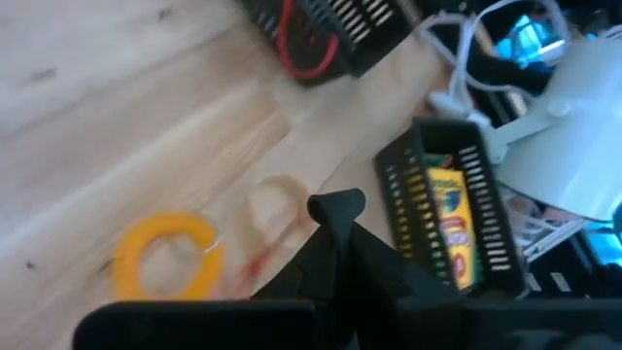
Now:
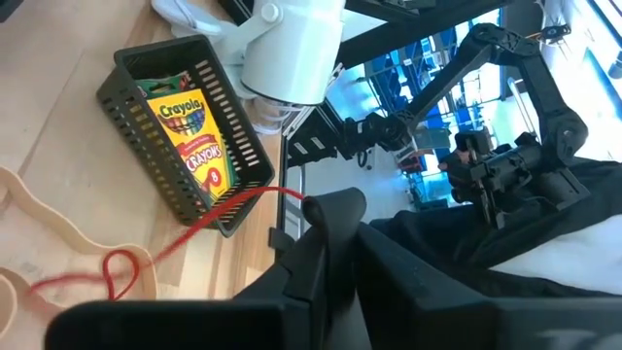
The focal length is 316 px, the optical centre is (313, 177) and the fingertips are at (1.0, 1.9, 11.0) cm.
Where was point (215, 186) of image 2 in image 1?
[458, 274]
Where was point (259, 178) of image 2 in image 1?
[505, 286]
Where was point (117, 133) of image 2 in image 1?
[378, 195]
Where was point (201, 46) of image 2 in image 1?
[472, 132]
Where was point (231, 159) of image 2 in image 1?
[477, 255]
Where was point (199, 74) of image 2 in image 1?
[462, 159]
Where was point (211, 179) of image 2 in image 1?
[456, 265]
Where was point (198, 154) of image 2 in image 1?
[450, 233]
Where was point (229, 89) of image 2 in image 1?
[493, 179]
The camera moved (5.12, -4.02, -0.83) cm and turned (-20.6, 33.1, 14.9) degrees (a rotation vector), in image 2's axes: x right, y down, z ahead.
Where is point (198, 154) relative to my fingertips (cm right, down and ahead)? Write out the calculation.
Match in image 1: (450, 233)
Lens distortion: small
Without the rotation = (450, 233) rotated by (20.6, -33.1, -14.9) degrees = (254, 105)
Shift in x = 254 − 198 = 56 px
Pixels from centre = 254 − 313 = -59 px
Depth = (focal length × move right − pixels from centre × move ahead) / shift = (316 × 5.12 − (-59) × (-0.83)) / 56 = (1617.92 − 48.97) / 56 = 1568.95 / 56 = 28.0 cm
Right of the camera = (x − centre x) × depth / focal length = (198 − 313) × 28.0 / 316 = -10.2 cm
Down from the camera = (y − centre y) × depth / focal length = (154 − 177) × 28.0 / 316 = -2.0 cm
Offset = (right, down, depth) − fingertips = (-10.2, -2.0, 28.0) − (1.0, 1.9, 11.0) = (-11.2, -3.9, 17.0) cm
Between the fingers? no
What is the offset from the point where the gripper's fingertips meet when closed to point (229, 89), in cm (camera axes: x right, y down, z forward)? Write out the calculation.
Match in image 1: (493, 179)
Lens distortion: small
Without the rotation = (493, 179) rotated by (20.6, -33.1, -14.9) degrees = (280, 44)
Shift in x = 280 − 229 = 51 px
Pixels from centre = 280 − 313 = -33 px
Depth = (focal length × move right − pixels from centre × move ahead) / shift = (316 × 5.12 − (-33) × (-0.83)) / 51 = (1617.92 − 27.39) / 51 = 1590.53 / 51 = 31.2 cm
Right of the camera = (x − centre x) × depth / focal length = (229 − 313) × 31.2 / 316 = -8.3 cm
Down from the camera = (y − centre y) × depth / focal length = (89 − 177) × 31.2 / 316 = -8.7 cm
Offset = (right, down, depth) − fingertips = (-8.3, -8.7, 31.2) − (1.0, 1.9, 11.0) = (-9.3, -10.6, 20.2) cm
Between the fingers? no
